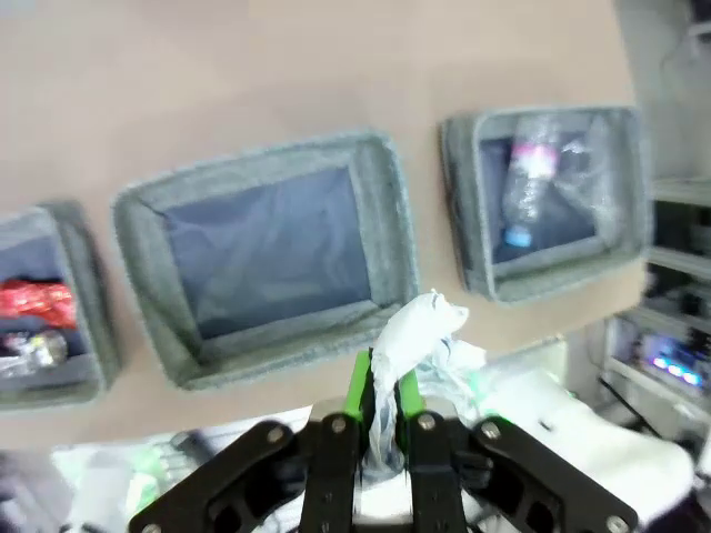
Prompt: Out of the spot at (278, 217) and the paper wad seen at (418, 331), which is closer in?
1: the paper wad seen at (418, 331) 2: the spot at (278, 217)
Response: 1

Prompt: In terms of depth, which comes first from the camera: the spot at (72, 148) or the spot at (581, 140)?
1: the spot at (72, 148) 2: the spot at (581, 140)
Response: 1

Prompt: The spot at (320, 33) nearer to the lens than the spot at (691, 402)?
1: No 2: Yes
Response: 2

Prompt: What's the camera depth reading for the spot at (441, 207)?
1: 894 millimetres 2: 483 millimetres
Response: 2

Prompt: What's the camera's distance to the spot at (327, 101)?
1: 263 millimetres 2: 425 millimetres
Response: 2

